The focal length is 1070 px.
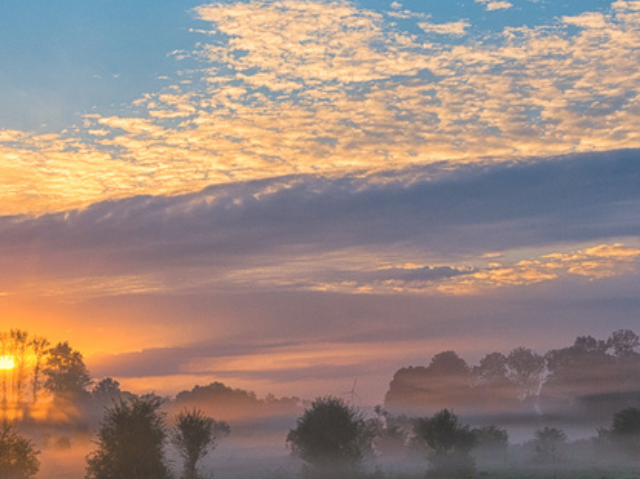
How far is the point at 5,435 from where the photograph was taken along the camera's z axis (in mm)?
60240

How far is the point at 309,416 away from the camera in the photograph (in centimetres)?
7936

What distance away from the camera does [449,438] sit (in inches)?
3070

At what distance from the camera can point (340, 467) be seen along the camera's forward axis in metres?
75.6

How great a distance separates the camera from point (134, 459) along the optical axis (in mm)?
59512

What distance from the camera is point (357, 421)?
7884 centimetres

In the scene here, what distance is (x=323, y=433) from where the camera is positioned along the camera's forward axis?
78.0 meters

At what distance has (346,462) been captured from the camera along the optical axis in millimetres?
75773

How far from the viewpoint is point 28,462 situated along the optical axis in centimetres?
5846
